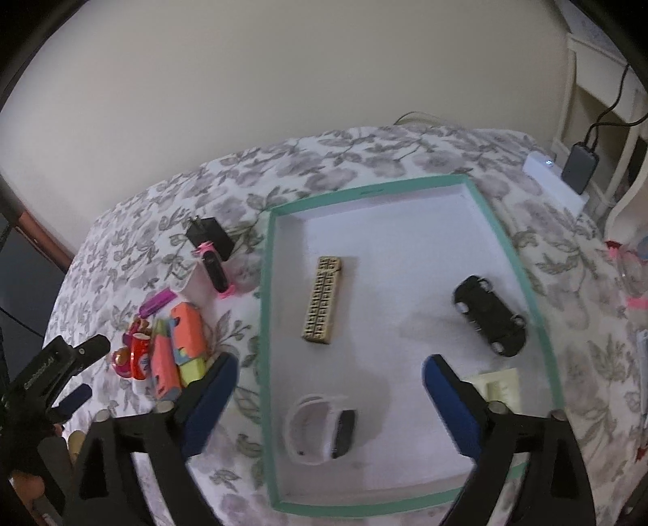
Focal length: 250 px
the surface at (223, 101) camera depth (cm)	36.4
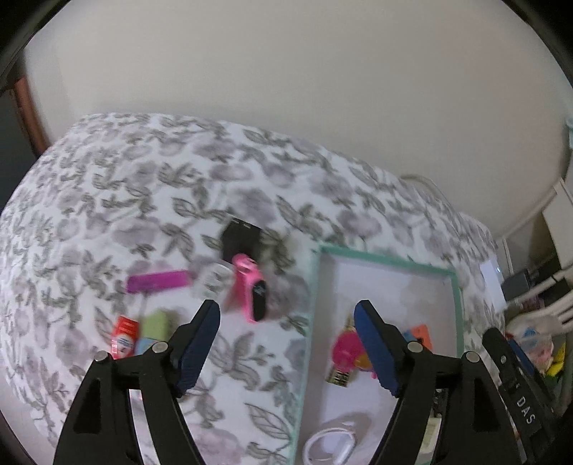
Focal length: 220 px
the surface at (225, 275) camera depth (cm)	20.7
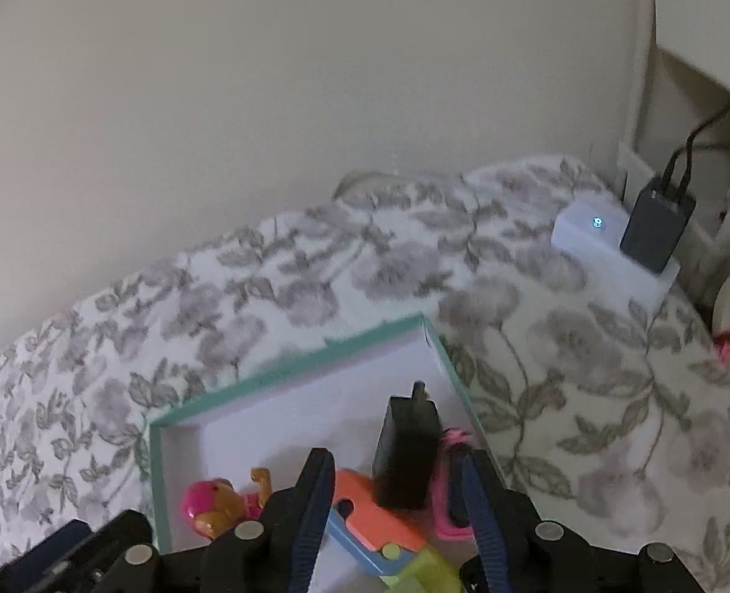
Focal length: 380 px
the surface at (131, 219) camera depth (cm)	42.3
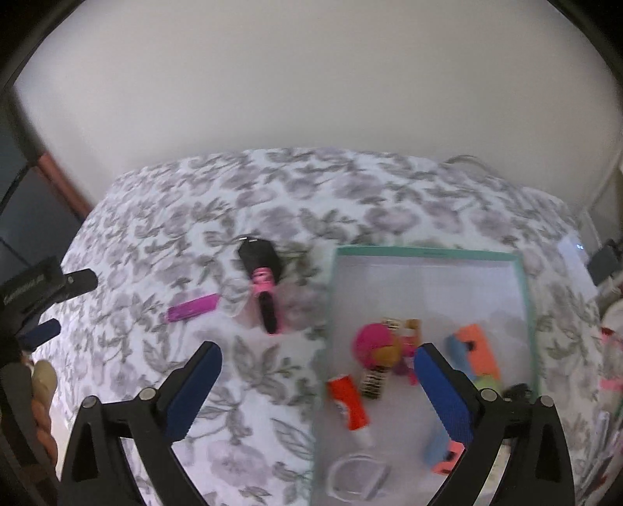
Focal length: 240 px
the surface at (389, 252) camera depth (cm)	25.6
